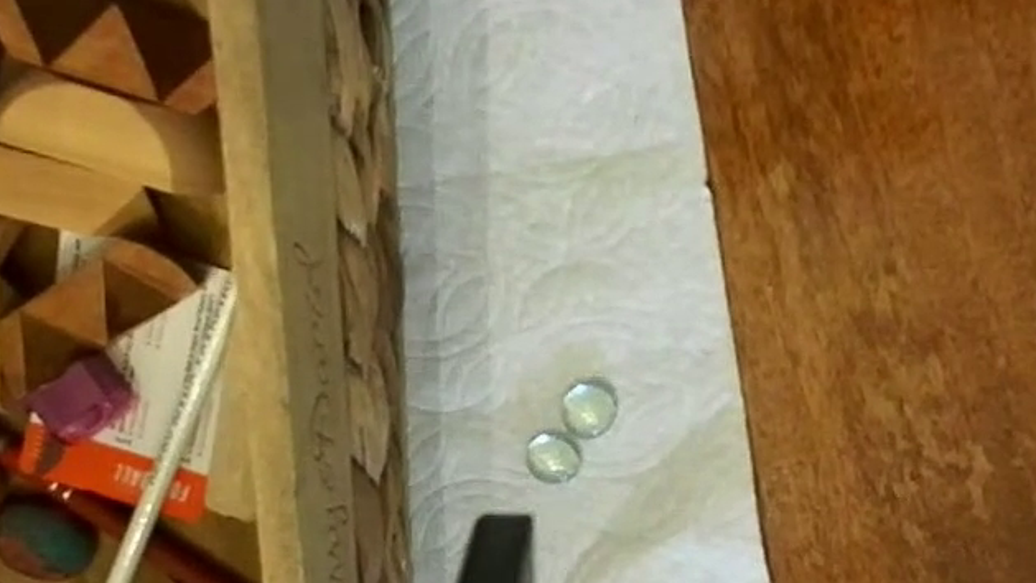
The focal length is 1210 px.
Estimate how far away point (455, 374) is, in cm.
40.8
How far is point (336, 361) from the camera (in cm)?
32.5
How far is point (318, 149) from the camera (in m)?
0.301
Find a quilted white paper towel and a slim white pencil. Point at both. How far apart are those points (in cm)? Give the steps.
Quilted white paper towel: pixel (564, 257), depth: about 39.0 cm
Slim white pencil: pixel (198, 386), depth: about 39.7 cm
Gap across the image: about 12.7 cm
Depth gap = 39.7 - 39.0 = 0.7 cm
Total distance = sqrt(gap across the image^2 + depth gap^2) = sqrt(12.7^2 + 0.7^2) = 12.7 cm
